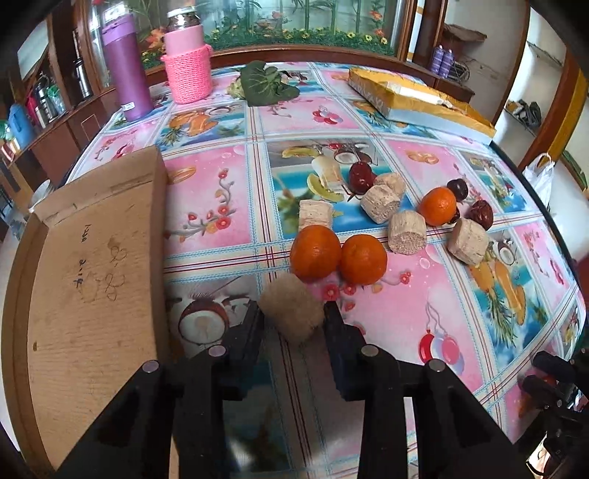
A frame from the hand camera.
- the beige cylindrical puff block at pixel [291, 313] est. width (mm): 33
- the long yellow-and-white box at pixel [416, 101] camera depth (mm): 244
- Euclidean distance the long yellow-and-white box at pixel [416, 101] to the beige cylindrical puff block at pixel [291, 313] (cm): 33.5
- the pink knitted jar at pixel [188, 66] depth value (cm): 24.9
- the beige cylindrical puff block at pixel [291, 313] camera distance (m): 0.104
